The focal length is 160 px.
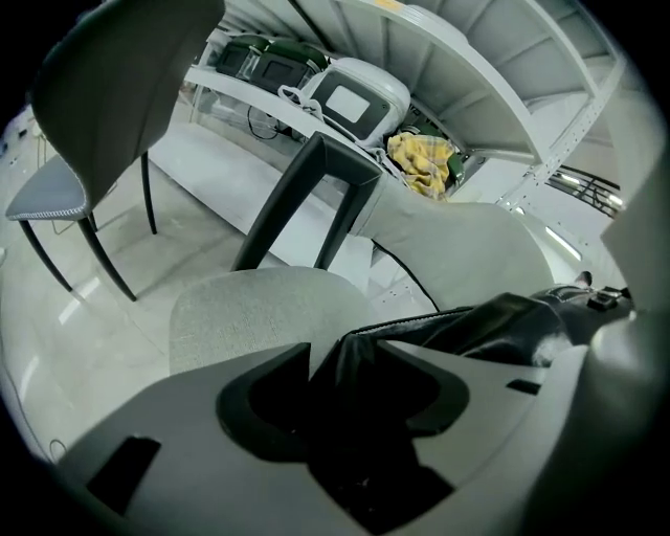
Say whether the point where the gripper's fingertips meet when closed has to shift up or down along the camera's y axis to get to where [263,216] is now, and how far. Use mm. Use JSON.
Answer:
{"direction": "up", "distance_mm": 116}

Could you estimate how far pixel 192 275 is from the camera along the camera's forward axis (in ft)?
1.626

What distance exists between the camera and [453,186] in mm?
467

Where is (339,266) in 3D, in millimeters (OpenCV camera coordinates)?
(15, -9, 761)

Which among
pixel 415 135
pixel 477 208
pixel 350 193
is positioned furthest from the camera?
pixel 415 135

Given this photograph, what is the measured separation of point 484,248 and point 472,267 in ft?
0.150

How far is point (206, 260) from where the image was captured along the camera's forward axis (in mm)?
565

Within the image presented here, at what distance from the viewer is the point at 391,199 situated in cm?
23.1

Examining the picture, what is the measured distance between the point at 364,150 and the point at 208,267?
0.732 metres

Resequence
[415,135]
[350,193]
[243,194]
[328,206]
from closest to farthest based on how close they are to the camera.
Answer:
[350,193], [415,135], [243,194], [328,206]

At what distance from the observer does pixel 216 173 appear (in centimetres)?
65.3

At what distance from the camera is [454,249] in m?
0.273

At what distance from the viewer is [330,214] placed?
3.342 feet

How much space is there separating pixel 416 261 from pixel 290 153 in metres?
1.153

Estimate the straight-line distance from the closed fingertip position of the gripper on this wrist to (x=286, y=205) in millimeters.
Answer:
153

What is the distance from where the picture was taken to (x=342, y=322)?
0.263 metres

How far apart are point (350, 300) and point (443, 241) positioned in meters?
0.220

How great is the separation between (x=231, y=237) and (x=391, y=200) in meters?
0.767

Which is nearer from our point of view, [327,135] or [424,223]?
[327,135]

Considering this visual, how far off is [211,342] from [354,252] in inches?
32.44

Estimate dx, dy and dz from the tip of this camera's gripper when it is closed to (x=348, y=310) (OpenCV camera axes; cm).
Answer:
(1.4, 2.6, 18.1)

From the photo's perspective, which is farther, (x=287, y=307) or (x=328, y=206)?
(x=328, y=206)

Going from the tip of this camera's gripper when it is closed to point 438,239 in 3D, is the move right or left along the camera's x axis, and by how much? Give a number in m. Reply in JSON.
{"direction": "right", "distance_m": 0.189}

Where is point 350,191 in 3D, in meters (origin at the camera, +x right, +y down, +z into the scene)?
(0.019, -0.107, 0.206)

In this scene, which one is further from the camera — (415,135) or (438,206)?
(415,135)

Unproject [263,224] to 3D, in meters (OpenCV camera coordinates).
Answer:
(-0.090, -0.054, 0.180)

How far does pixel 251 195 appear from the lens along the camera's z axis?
71.6 centimetres
